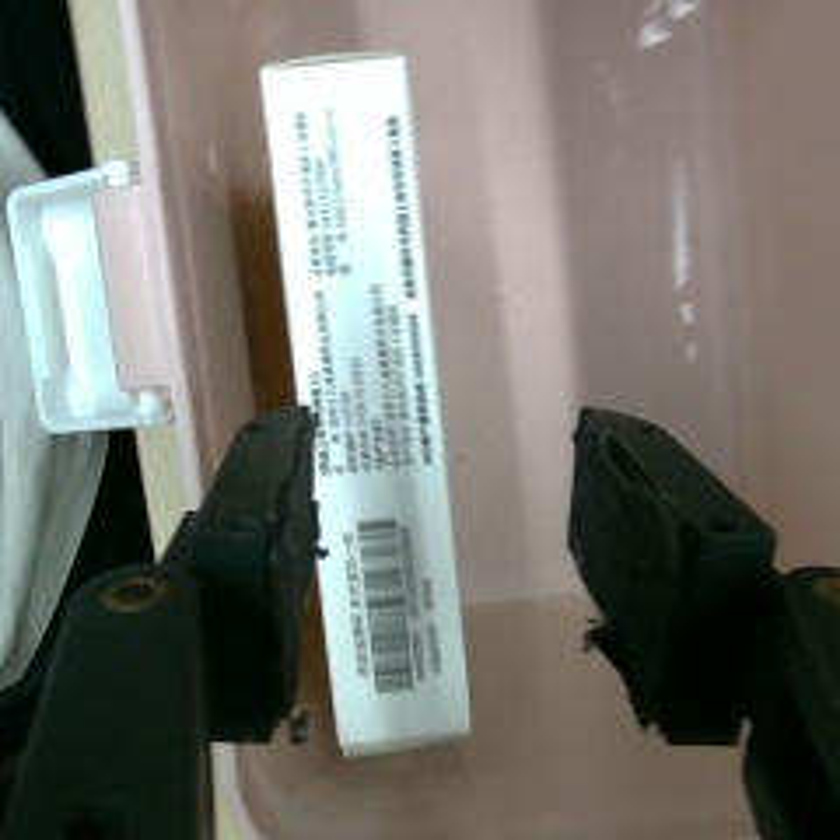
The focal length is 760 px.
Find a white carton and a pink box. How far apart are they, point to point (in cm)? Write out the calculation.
White carton: pixel (365, 351), depth: about 14.8 cm
Pink box: pixel (771, 264), depth: about 23.4 cm
Gap across the image: about 12.9 cm
Depth gap = 23.4 - 14.8 = 8.6 cm
Distance = sqrt(gap across the image^2 + depth gap^2) = sqrt(12.9^2 + 8.6^2) = 15.5 cm
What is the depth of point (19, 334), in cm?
26.9
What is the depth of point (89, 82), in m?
0.23
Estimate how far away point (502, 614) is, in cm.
23.8
